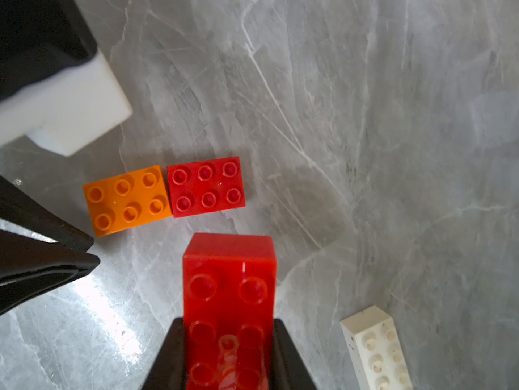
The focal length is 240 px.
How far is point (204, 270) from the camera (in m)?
0.081
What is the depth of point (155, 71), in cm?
17.3
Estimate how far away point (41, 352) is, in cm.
16.6
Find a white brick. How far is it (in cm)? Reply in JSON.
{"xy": [370, 334], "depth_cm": 17.6}
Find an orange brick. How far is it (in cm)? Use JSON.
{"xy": [127, 199], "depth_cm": 15.3}
